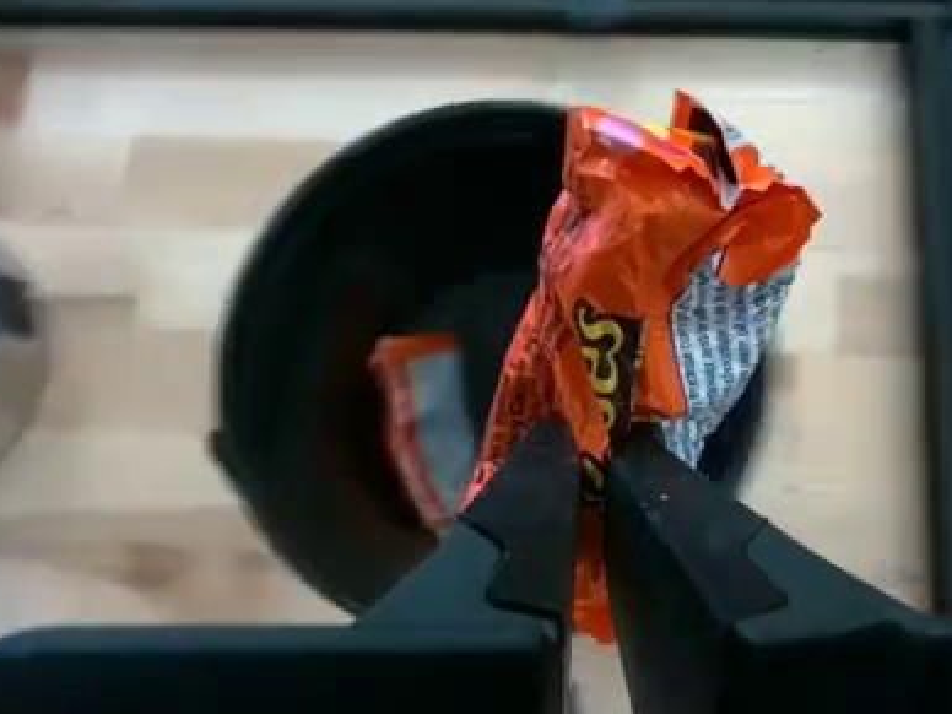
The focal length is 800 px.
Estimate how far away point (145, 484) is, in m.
0.328
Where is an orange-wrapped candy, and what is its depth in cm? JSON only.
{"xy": [675, 234], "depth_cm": 10.2}
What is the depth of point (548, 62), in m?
0.356
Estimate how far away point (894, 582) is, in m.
0.305
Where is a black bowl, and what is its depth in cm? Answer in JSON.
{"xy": [393, 251], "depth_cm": 28.2}
